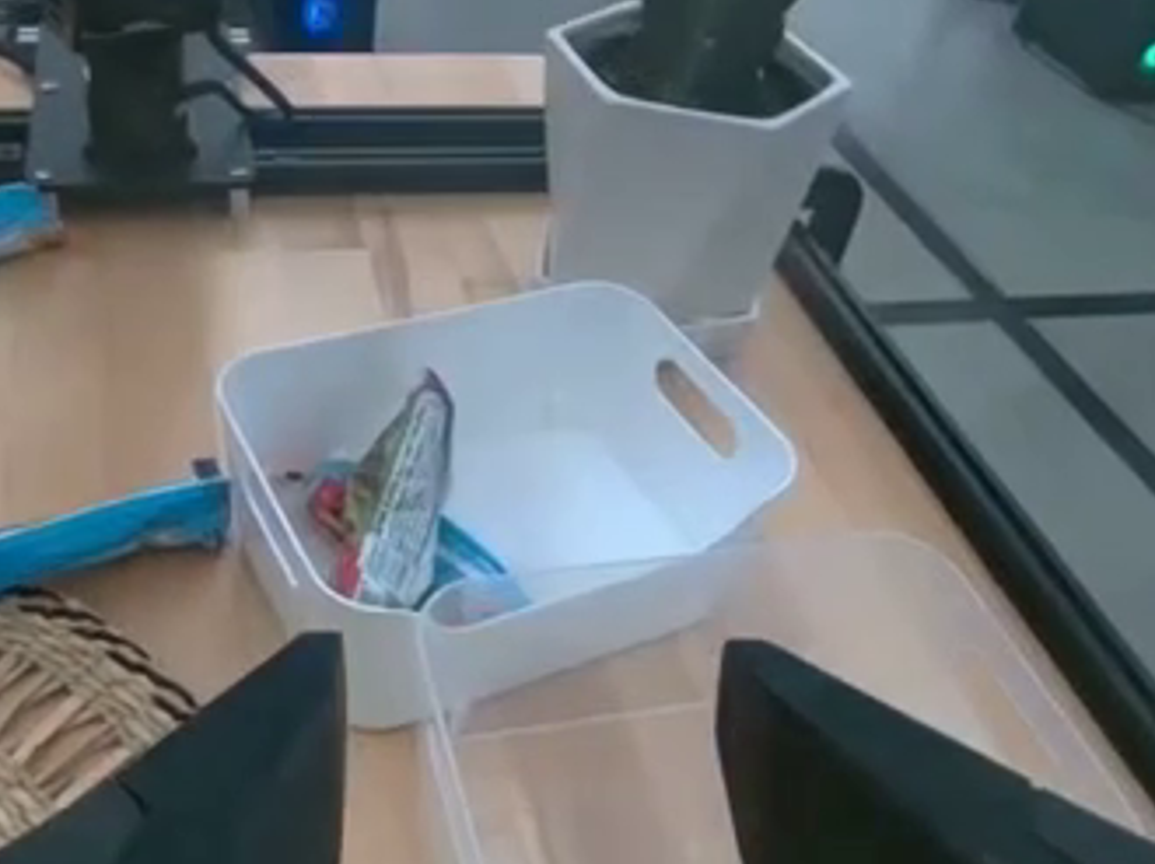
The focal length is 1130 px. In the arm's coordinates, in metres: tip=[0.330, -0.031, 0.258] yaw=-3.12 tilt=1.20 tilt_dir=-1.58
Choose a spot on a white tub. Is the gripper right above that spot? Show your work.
White tub: pixel (568, 463)
Spot straight below the gripper: below the picture
Gap right in the picture ≈ 0.073 m
Gap up in the picture ≈ 0.335 m
Picture right, in the arm's axes = (cos(yaw), sin(yaw)) = (cos(-3.12), sin(-3.12)) = (-1.000, -0.022)
Picture up, in the arm's axes = (-sin(yaw), cos(yaw)) = (0.022, -1.000)
Move = gap right × picture right + gap up × picture up = 0.073 × (-1.000, -0.022) + 0.335 × (0.022, -1.000) = (-0.066, -0.337) m
Target = tip + move = (0.330, -0.031) + (-0.066, -0.337) = (0.264, -0.368) m
Distance to move = √((-0.066)² + (-0.337)²) = 0.343 m
Lined up (within 0.02 m)? 0.343 ≥ 0.02, so no
